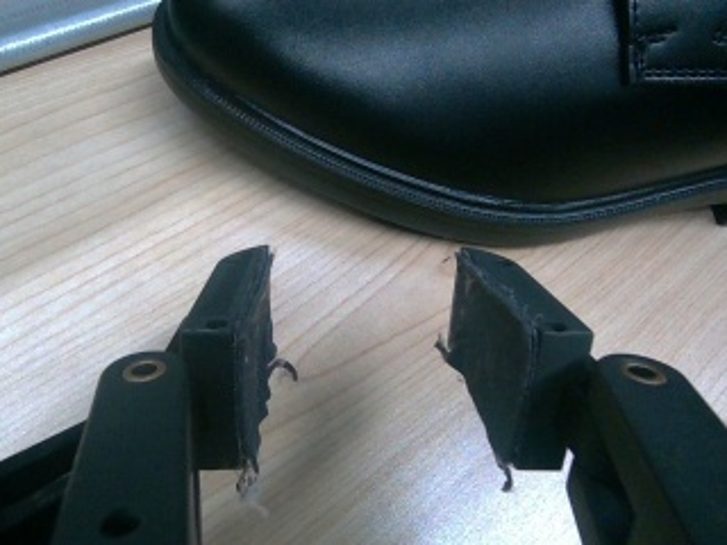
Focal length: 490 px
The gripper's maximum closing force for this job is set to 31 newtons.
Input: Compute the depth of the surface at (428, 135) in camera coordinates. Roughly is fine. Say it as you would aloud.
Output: One hundred forty millimetres.
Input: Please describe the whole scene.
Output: A shiny black shoe rests on a pale wood-grain surface, with part of it cut off by the edge of the picture. Two dark gripper fingers with worn, frayed inner pads reach in from the bottom. A strip of something silvery or grey shows in the top left corner.
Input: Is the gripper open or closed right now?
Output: The gripper is open, with a clear gap between its two fingers.
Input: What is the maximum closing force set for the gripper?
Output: The maximum closing force is set to 31 newtons.
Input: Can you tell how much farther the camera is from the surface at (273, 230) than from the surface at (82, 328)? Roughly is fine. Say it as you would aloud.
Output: Twenty-seven millimetres.
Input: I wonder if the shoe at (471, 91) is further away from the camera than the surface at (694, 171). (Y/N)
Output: N.
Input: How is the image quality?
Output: Slightly soft and grainy, but clear enough.
